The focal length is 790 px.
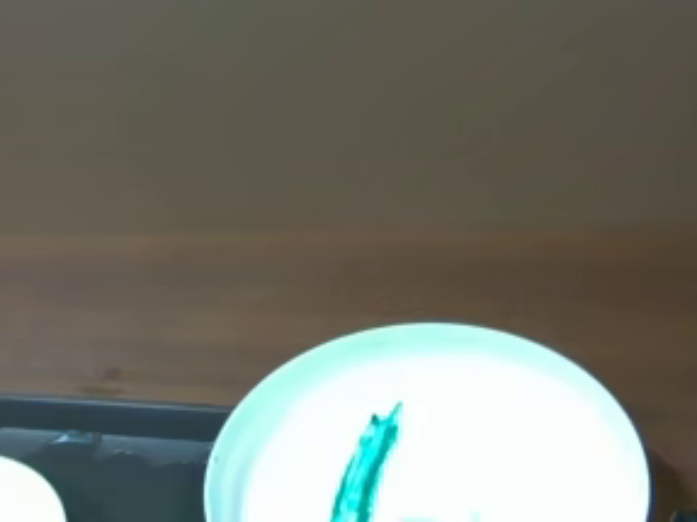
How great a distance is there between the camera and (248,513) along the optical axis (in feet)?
1.131

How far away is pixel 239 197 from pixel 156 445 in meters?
0.291

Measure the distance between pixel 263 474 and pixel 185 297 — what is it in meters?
0.238

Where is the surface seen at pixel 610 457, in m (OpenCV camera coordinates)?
(0.109, 0.082, 0.341)

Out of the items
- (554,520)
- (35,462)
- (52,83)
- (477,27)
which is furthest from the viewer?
(52,83)

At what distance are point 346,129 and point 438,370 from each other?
269 millimetres

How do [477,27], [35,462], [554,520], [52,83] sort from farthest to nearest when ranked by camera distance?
[52,83]
[477,27]
[35,462]
[554,520]

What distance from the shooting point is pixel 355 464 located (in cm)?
36.2

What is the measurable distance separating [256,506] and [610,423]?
159mm

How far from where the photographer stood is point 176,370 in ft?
1.588

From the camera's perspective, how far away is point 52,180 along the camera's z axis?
699 mm

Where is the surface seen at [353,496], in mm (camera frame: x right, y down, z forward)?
(1, 103, 348)

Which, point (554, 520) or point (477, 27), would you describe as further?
point (477, 27)

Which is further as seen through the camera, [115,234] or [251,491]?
[115,234]

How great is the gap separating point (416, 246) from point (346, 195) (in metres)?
0.077

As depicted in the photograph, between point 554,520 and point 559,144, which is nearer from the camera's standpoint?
point 554,520

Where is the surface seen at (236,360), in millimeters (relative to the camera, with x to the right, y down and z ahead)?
(-71, 62, 489)

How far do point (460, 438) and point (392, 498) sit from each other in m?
0.046

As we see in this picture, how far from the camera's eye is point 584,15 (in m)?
0.542

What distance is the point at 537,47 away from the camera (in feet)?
1.828

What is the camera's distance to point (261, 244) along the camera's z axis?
0.643m

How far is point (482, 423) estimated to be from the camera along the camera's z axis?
0.377 m

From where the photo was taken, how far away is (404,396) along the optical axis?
392 mm
